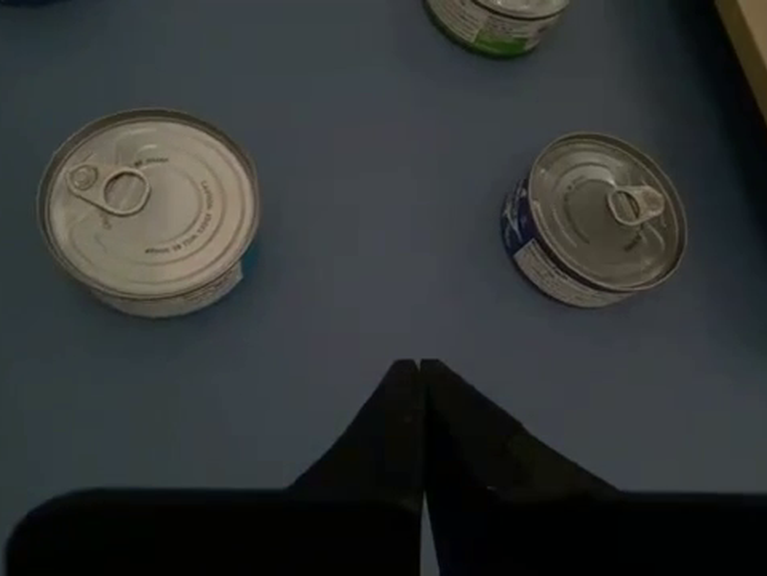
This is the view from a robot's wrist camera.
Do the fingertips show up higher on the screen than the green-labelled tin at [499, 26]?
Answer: No.
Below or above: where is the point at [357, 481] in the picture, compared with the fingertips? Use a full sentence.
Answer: The point at [357, 481] appears below the fingertips in the picture.
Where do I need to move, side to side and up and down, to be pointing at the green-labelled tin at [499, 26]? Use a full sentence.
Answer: To point right at the green-labelled tin at [499, 26], I need to shift 6.5 centimetres right and 9.4 centimetres up.
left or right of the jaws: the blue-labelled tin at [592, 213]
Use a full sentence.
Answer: To bring the tool in line with the blue-labelled tin at [592, 213], nudge it right.
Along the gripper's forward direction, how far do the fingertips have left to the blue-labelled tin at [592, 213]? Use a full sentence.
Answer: For the fingertips to be even with the blue-labelled tin at [592, 213], the arm must advance 15.5 centimetres.
